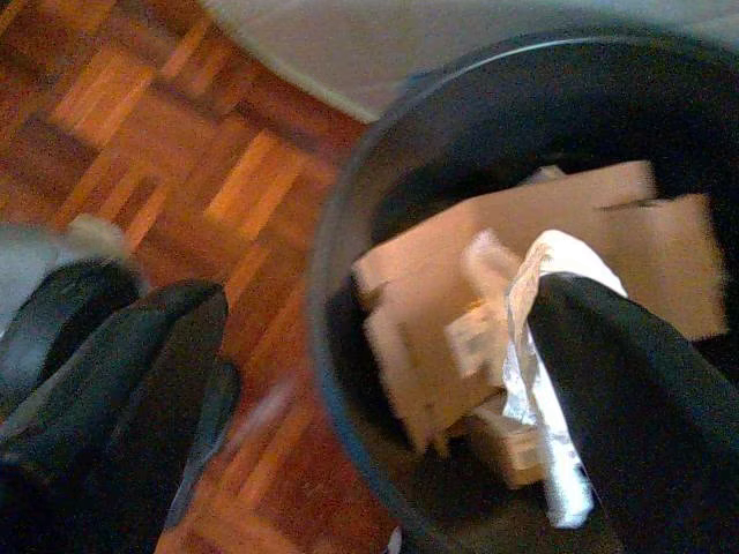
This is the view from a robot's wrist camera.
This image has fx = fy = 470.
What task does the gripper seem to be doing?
Throwing away trash
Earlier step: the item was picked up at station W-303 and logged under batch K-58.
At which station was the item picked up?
Station W-303
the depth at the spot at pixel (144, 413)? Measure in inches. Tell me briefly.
2.6 in.
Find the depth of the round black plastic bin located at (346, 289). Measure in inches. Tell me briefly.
Estimated at 10.5 in.
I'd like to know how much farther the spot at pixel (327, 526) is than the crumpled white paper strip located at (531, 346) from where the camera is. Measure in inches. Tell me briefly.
Roughly 19.1 in farther from the camera.
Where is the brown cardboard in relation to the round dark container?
The brown cardboard is inside the round dark container.
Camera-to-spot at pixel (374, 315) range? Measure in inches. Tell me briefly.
Estimated at 11.1 in.
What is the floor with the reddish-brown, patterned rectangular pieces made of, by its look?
Wood parquet
